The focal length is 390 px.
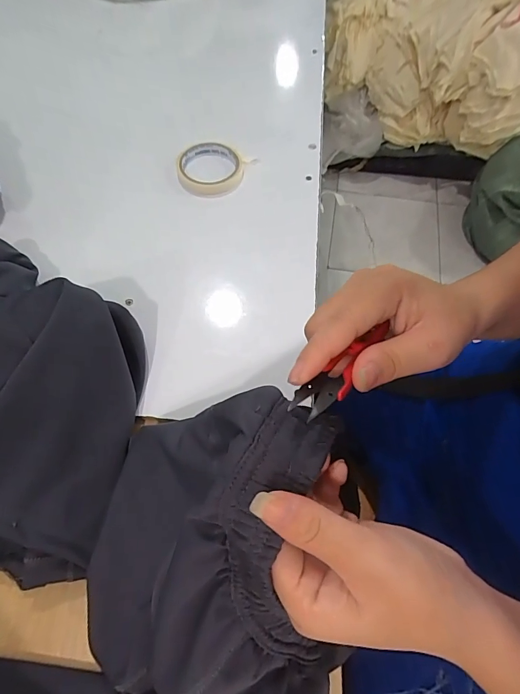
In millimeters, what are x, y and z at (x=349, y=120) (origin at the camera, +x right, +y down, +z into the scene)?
(338, -852, 1469)

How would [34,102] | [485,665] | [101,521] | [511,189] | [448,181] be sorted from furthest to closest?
1. [448,181]
2. [511,189]
3. [34,102]
4. [101,521]
5. [485,665]

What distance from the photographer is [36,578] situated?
12.52 inches

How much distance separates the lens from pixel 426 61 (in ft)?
4.237

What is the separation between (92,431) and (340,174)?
1.565 m

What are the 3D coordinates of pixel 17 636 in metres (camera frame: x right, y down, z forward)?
(-0.196, 0.234, 0.316)

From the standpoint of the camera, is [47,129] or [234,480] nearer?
[234,480]

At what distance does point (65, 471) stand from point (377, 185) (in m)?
1.562

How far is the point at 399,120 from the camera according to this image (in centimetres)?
145.1

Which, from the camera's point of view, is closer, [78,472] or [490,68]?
[78,472]

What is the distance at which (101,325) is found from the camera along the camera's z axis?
0.365 metres

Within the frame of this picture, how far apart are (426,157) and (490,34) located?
15.79 inches

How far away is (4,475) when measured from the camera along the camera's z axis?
32.1cm

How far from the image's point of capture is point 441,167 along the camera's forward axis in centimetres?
158.3

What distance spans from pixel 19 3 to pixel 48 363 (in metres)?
0.905

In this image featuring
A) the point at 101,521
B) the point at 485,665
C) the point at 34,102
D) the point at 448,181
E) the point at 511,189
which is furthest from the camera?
the point at 448,181

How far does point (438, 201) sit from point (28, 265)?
5.258 ft

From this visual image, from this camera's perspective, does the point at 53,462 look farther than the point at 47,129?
No

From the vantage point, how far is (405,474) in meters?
0.397

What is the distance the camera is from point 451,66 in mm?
1253

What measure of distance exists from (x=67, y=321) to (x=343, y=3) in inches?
65.91

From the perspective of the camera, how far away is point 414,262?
1.533 m

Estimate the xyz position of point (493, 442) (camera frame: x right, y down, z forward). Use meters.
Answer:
(0.194, 0.079, 0.324)
